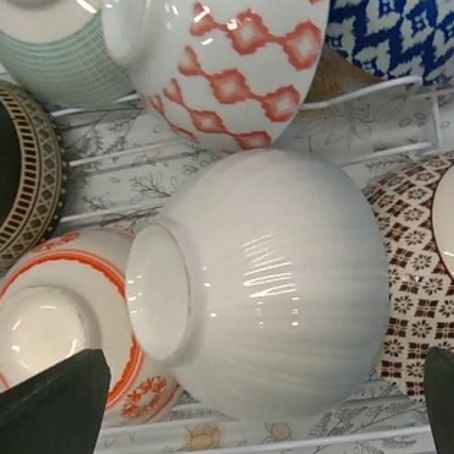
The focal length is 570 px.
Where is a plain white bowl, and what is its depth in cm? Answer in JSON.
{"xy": [258, 275], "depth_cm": 19.2}
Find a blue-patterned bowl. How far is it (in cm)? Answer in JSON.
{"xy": [421, 5], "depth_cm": 22.1}
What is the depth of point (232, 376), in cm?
20.4
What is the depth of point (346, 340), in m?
0.200
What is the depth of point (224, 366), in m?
0.202
